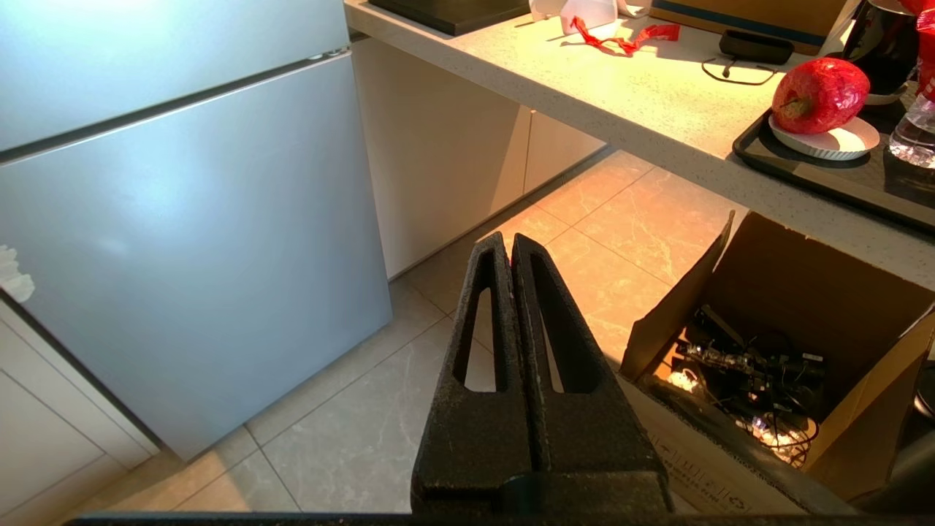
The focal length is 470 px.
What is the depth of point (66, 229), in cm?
64.9
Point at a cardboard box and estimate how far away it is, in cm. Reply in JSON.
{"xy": [774, 280], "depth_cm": 105.1}
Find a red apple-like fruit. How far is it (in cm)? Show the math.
Location: (822, 90)
Edge pixels: (808, 61), (831, 129)
Span in pixels = √((831 − 808)² + (129 − 61)²) = 72 px
Physical span ≈ 7.3 cm
Distance = focal length × physical span ÷ span in pixels = 470 × 7.3 ÷ 72 = 47.7 cm
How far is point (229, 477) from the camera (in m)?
1.04
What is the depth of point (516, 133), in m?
1.38
